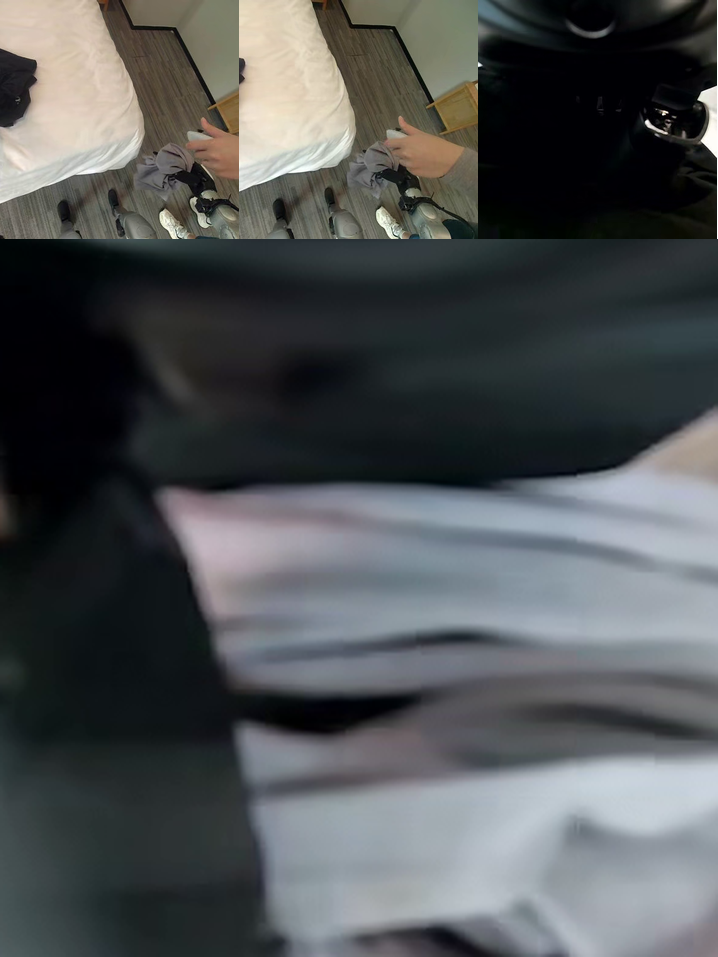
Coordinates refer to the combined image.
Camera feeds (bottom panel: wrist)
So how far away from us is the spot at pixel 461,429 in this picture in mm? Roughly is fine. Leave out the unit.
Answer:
78
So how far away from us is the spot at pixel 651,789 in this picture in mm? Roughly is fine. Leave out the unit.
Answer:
93
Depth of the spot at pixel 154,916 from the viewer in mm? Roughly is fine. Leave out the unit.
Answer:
60
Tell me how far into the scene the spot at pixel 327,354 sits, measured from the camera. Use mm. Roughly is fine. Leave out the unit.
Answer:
64
